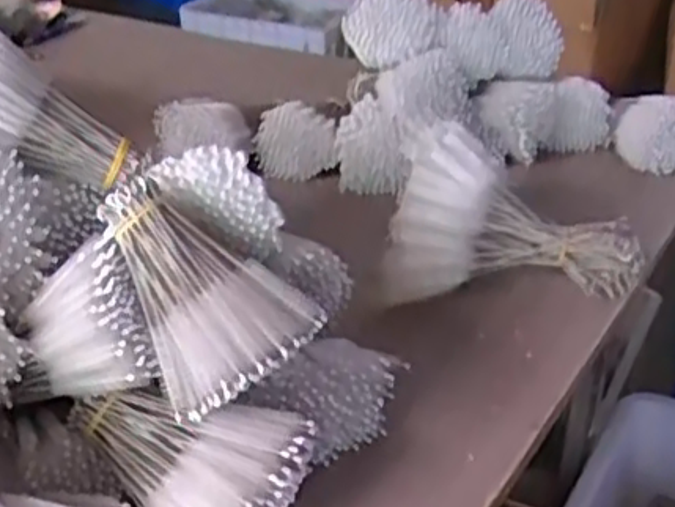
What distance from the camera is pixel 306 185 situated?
0.99 meters

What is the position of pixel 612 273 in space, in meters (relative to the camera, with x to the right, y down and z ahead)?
(0.219, 0.015, 0.755)

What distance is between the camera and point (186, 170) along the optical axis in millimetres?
596

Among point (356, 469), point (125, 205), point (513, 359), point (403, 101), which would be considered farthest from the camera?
point (403, 101)

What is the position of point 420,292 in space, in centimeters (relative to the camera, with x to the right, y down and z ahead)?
(6.7, 3.1, 75.8)

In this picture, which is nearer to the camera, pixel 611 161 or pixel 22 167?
pixel 22 167

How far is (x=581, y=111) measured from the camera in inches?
39.05

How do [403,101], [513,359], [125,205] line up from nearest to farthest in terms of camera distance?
[125,205] → [513,359] → [403,101]

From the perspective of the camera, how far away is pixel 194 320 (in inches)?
20.58

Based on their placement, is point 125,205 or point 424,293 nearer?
point 125,205

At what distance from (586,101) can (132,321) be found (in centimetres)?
62.3

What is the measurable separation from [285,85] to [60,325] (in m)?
0.68

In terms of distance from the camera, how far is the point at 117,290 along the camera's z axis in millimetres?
538

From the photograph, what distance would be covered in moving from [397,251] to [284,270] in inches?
6.38

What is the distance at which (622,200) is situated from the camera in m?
0.90

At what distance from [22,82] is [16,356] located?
181 millimetres

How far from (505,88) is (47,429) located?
0.60m

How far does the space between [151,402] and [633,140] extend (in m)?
0.61

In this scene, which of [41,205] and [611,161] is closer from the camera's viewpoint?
[41,205]

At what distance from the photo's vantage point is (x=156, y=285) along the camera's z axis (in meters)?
0.54

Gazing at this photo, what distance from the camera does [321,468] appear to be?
61.2 centimetres

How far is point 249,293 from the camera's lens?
0.54 meters

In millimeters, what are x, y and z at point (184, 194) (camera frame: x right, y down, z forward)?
(-98, -38, 597)
